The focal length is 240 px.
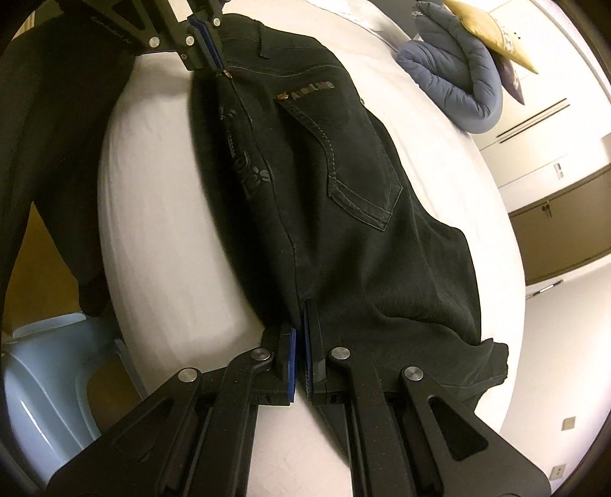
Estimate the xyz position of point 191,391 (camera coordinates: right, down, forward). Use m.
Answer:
(-0.033, 0.042, 0.056)

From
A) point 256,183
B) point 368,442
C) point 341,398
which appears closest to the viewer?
point 368,442

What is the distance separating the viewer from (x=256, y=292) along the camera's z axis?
0.111 meters

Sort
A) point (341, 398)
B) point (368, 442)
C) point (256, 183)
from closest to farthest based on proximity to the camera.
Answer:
point (368, 442), point (341, 398), point (256, 183)

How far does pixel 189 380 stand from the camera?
61mm

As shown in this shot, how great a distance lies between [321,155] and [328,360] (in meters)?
0.113

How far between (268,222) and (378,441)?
0.097m

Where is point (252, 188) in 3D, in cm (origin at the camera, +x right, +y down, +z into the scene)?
(-2.4, -3.2, 11.3)

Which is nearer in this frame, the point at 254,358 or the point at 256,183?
the point at 254,358

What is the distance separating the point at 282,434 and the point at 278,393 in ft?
0.186

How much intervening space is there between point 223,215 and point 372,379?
3.89 inches

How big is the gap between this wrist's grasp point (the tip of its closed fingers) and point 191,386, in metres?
0.079

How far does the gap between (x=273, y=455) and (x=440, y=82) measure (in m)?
0.796

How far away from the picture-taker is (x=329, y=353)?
77 mm

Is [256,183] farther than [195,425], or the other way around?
[256,183]

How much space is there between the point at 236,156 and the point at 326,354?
0.106 meters

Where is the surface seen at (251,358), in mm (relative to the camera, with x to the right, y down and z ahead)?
(-17, 36, 75)

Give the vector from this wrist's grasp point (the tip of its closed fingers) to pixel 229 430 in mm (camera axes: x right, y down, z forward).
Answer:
(-19, 8, -84)

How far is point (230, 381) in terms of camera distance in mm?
62

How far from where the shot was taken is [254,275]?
113 millimetres

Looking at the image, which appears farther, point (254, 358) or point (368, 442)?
point (254, 358)

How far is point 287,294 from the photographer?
0.341 feet

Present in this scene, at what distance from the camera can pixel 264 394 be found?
6.6 cm

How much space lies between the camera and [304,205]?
0.129 meters

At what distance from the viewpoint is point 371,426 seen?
0.045 m
